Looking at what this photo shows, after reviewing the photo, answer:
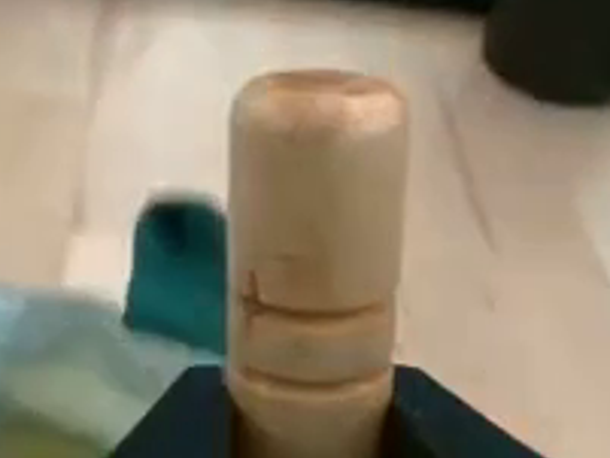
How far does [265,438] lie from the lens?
9.0 centimetres

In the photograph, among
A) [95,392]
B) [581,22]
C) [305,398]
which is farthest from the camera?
[581,22]

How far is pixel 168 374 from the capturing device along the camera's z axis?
0.625 ft

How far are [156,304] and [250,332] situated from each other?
0.10m

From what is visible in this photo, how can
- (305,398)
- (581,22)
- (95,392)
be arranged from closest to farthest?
1. (305,398)
2. (95,392)
3. (581,22)

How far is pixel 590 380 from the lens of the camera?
0.40 m

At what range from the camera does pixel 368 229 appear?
0.09 meters

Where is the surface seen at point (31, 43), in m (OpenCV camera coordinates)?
(-0.141, -0.095, 0.491)

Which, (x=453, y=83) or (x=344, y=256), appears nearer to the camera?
(x=344, y=256)

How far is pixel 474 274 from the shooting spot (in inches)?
16.99

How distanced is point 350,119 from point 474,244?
0.37m

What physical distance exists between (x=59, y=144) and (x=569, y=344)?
0.778 feet

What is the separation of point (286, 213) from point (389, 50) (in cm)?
47.4

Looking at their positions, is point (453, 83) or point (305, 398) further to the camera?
point (453, 83)

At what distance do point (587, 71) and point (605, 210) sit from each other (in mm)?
82

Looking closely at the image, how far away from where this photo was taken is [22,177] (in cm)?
41.8

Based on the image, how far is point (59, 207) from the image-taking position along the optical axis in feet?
1.34

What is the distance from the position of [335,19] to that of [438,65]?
0.06m

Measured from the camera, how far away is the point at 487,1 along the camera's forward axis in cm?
58.5

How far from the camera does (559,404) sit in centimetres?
38.8

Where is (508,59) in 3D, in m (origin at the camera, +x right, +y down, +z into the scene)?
(0.106, -0.090, 0.536)

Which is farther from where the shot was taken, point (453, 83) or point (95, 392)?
point (453, 83)

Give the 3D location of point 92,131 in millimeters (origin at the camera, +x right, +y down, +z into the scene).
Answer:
(-100, -45, 450)
